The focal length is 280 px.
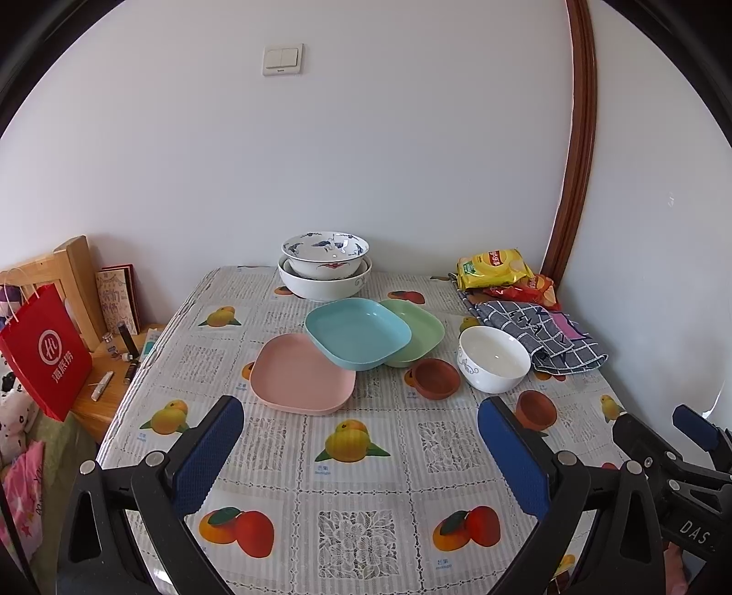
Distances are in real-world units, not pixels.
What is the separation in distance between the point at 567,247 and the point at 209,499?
0.985 metres

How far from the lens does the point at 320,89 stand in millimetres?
464

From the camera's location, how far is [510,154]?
566mm

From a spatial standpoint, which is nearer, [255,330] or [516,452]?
[516,452]

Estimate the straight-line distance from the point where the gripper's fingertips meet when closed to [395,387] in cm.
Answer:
28.2

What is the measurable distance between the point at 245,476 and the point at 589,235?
0.934 meters

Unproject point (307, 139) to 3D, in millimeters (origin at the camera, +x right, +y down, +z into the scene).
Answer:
(-121, -402, 531)

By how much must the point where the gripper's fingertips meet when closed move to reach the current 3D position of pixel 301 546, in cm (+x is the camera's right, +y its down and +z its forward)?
(-5.9, 19.0, 7.5)

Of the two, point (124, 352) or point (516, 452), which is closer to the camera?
point (516, 452)

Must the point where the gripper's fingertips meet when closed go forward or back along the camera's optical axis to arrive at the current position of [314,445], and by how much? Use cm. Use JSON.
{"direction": "forward", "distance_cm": 18.0}

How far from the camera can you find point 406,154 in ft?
1.867

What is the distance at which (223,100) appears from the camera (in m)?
0.443

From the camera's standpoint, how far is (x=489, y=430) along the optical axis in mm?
96

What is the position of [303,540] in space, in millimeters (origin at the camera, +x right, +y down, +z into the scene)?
(-58, 220, 212)

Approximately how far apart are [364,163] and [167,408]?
615 millimetres

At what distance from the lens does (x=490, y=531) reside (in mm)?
221

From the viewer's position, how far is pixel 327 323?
443mm

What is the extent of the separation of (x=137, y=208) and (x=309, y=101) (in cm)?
53.7

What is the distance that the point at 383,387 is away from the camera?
39.8 centimetres

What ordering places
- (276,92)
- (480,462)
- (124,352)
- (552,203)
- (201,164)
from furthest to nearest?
(552,203) > (124,352) > (201,164) > (276,92) > (480,462)

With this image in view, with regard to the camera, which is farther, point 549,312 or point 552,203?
point 552,203

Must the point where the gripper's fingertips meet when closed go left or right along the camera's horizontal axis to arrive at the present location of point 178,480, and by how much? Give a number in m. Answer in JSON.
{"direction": "left", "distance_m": 0.050}

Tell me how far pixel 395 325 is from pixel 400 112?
0.483 metres

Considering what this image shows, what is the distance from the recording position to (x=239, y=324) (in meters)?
0.482

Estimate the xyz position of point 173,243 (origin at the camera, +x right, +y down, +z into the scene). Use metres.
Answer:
(-0.510, -0.203, 0.620)

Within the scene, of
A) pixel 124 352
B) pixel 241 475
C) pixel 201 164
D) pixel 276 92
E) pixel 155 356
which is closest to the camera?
pixel 241 475

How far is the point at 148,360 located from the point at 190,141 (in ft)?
1.681
